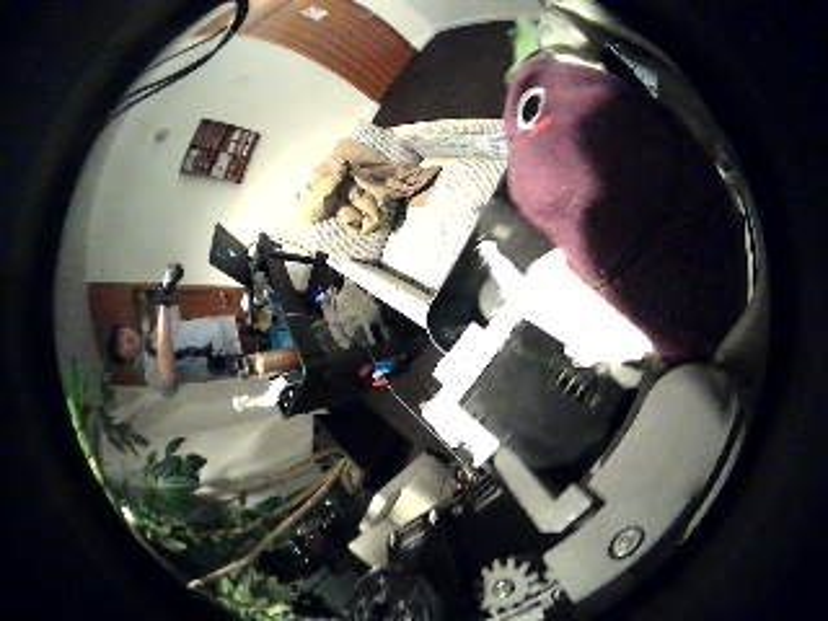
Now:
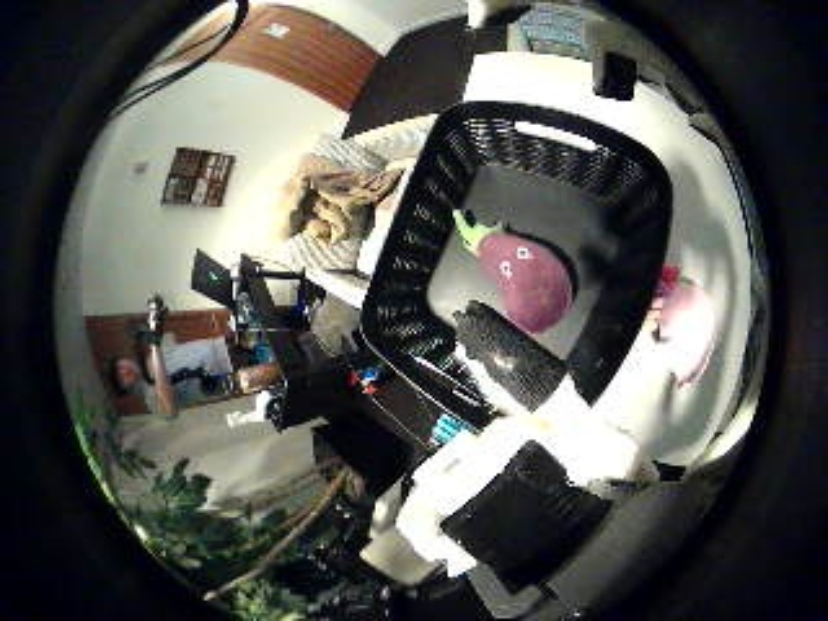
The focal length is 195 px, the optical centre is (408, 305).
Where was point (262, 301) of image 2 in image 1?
[282, 283]
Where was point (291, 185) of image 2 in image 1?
[326, 168]
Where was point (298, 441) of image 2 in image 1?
[299, 425]
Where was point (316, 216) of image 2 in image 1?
[350, 203]
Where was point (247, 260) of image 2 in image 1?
[266, 239]
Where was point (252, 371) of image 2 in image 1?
[269, 355]
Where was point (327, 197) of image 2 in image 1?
[363, 186]
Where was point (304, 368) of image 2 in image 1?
[324, 357]
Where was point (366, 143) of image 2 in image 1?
[404, 136]
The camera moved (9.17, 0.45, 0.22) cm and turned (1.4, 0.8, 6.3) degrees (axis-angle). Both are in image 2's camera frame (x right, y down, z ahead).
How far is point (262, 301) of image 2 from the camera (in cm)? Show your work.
In image 1: (282, 283)
Lens distortion: too large to triangulate
Estimated depth ≈ 78.7 cm
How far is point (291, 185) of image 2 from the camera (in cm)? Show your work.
In image 1: (326, 168)
Lens distortion: too large to triangulate
Estimated depth ≈ 64.7 cm
